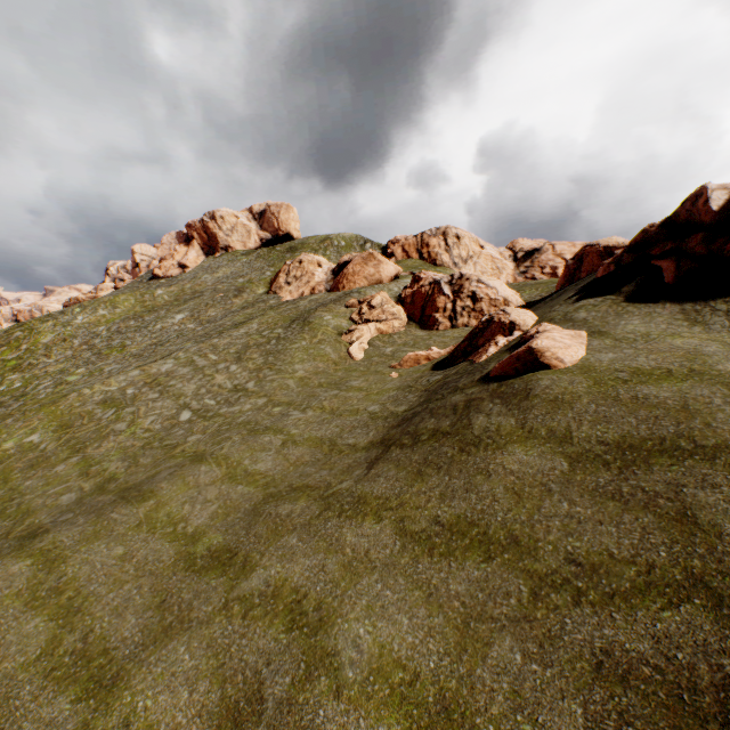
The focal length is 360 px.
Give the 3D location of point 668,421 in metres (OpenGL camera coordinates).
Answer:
(7.61, -1.41, -9.13)

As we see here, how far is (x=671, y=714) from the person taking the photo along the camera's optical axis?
4.79m

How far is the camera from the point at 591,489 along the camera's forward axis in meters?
8.42

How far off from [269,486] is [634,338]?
14594mm

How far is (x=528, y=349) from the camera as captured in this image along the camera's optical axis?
13.3 metres

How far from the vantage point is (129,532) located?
1231 centimetres

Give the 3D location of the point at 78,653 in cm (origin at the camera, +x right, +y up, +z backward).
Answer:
(-661, -663, -841)

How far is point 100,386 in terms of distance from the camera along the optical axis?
28.8 meters

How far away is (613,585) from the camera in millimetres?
6551

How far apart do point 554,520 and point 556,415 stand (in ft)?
11.7

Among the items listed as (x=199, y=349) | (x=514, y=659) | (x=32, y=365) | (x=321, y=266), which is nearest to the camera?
(x=514, y=659)

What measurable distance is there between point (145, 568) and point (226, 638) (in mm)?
4351

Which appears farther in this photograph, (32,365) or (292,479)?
(32,365)

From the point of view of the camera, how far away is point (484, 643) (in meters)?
6.51

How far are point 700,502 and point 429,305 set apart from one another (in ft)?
101

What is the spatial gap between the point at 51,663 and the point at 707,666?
12557mm

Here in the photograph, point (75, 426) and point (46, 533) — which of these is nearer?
point (46, 533)

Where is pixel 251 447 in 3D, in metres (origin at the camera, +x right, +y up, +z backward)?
(-5.32, -3.88, -17.11)

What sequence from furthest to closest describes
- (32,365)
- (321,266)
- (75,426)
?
1. (321,266)
2. (32,365)
3. (75,426)

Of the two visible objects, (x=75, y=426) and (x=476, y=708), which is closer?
(x=476, y=708)

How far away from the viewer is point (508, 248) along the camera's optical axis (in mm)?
67500

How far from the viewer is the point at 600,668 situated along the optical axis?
5.60m

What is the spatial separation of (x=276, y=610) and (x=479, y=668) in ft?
14.5
